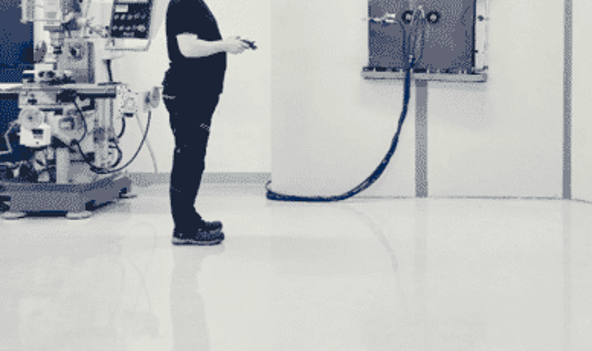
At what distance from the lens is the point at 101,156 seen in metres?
6.50

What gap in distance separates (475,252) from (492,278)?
0.61 m

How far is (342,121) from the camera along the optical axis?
22.4 ft

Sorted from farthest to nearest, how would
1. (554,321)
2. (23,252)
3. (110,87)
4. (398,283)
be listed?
(110,87), (23,252), (398,283), (554,321)

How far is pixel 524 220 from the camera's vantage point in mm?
5935

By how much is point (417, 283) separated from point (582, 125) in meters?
2.87

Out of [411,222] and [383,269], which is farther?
[411,222]

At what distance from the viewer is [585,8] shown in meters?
6.52

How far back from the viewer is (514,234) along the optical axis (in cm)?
546

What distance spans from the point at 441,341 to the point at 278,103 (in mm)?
3674

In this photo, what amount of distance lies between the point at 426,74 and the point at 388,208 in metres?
1.00

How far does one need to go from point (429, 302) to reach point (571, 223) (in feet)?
7.33

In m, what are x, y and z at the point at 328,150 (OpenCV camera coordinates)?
(0.23, -0.18, 6.83)

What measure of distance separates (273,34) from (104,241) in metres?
2.19

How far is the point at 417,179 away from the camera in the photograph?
6873mm

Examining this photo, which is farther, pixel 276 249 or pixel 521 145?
pixel 521 145

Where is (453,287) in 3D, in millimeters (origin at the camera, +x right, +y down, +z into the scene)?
(677, 480, 4166)

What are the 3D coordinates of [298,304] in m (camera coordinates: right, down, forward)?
(0.01, 0.51, 3.91)

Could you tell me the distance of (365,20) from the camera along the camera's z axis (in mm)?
6721

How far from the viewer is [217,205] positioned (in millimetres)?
6688

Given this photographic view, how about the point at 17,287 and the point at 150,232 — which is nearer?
the point at 17,287

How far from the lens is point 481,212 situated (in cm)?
625

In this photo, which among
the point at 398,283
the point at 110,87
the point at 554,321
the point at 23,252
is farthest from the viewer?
the point at 110,87
